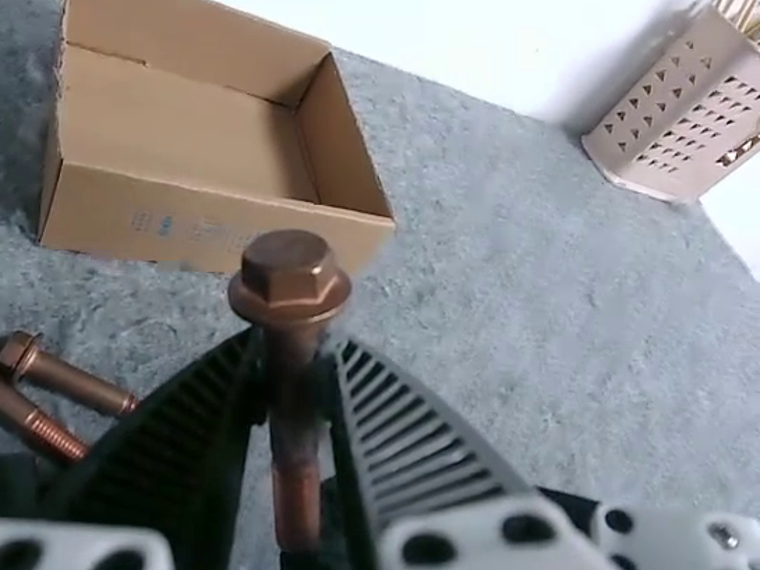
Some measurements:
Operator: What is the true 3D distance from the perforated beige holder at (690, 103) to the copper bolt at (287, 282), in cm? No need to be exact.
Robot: 58 cm
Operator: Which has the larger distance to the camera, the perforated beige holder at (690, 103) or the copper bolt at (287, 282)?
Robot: the perforated beige holder
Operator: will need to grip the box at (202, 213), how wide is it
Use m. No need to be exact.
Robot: 0.16 m
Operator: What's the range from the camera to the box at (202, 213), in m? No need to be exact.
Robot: 0.26 m
